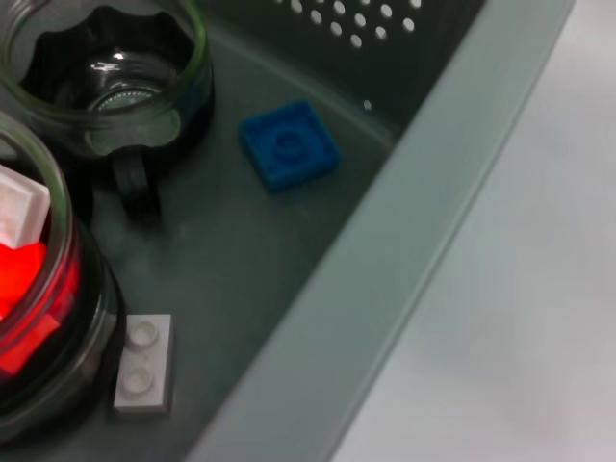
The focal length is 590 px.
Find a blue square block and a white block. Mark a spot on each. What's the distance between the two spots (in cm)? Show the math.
Blue square block: at (292, 148), depth ≈ 24.2 cm
White block: at (141, 387), depth ≈ 19.3 cm
Difference across the image ≈ 9.8 cm
Depth difference = 24.2 - 19.3 = 4.9 cm
Distance = √(difference across the image² + depth difference²) = √(9.8² + 4.9²) = 11.0 cm
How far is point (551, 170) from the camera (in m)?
0.26
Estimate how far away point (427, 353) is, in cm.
21.5
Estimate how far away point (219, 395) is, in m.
0.20
